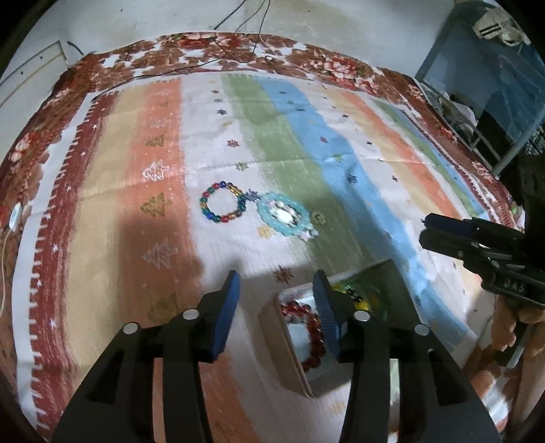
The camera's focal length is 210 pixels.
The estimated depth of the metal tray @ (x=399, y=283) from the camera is 7.7 inches.
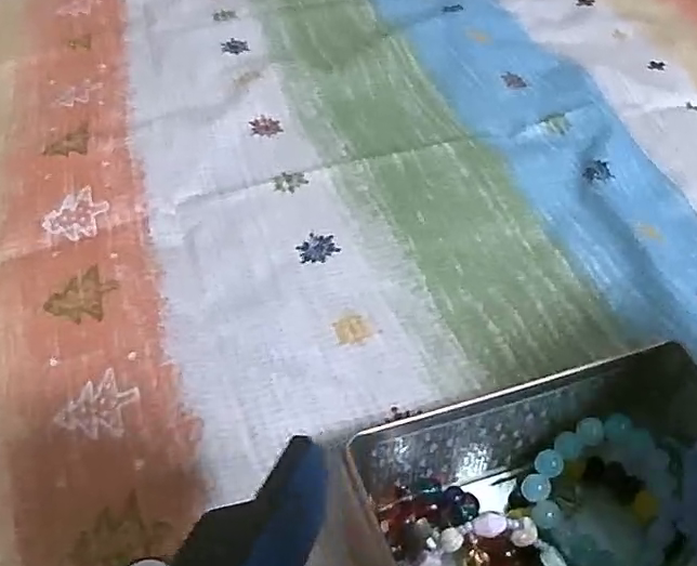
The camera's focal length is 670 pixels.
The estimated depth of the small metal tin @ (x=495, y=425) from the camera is 9.5 inches.
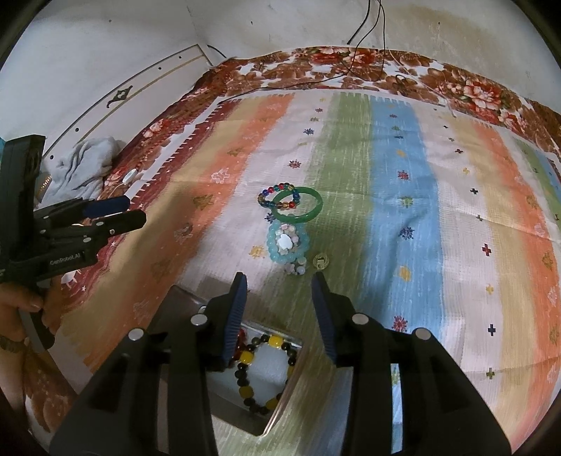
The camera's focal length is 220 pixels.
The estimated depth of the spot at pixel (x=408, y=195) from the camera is 11.2 inches.
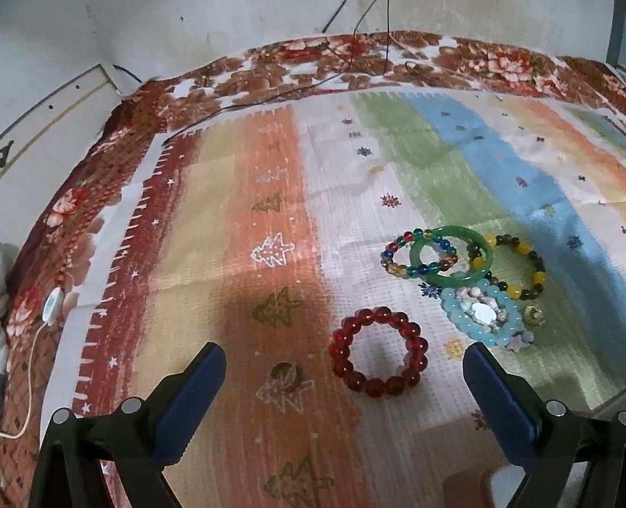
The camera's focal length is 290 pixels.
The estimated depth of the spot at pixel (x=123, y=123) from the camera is 26.1 inches.
